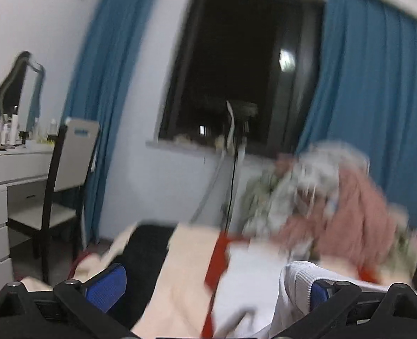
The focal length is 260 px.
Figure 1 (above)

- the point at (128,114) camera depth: 183 centimetres
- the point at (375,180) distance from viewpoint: 161 centimetres
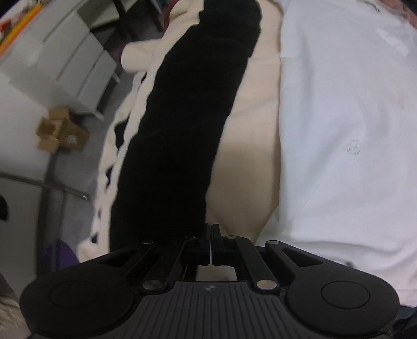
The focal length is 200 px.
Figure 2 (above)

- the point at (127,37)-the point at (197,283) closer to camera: the point at (197,283)
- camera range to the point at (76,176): 114 centimetres
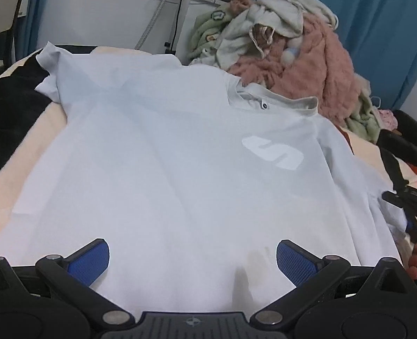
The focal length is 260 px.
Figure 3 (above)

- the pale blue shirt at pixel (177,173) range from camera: 26 centimetres
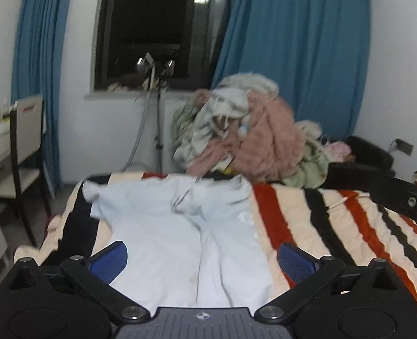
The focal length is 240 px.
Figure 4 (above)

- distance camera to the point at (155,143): 173 centimetres
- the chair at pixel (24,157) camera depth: 107 centimetres
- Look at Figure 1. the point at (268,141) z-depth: 187 centimetres
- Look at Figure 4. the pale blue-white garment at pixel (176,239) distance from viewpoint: 59 centimetres
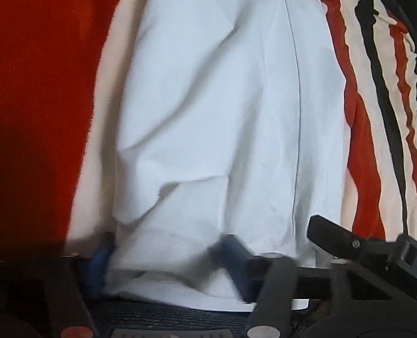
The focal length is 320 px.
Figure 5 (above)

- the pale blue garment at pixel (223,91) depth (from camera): 18 centimetres
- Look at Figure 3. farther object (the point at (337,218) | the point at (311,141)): the point at (311,141)
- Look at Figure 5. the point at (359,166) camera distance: 35 centimetres
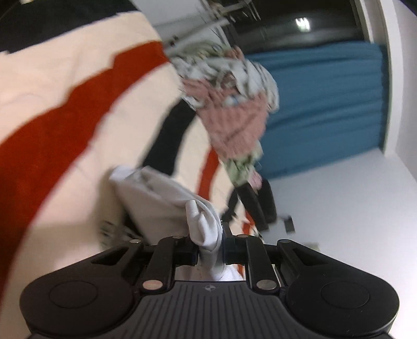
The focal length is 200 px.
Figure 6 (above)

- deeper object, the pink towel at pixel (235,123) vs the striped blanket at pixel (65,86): the pink towel
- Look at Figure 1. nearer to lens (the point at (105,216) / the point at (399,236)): the point at (399,236)
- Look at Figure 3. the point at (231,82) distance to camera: 48 centimetres
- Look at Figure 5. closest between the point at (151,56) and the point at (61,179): the point at (61,179)
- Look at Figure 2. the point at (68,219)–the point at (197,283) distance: 148 centimetres
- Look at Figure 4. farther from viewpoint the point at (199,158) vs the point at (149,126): the point at (149,126)
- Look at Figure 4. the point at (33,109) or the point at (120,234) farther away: the point at (33,109)
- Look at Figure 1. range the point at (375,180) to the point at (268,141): 84 centimetres
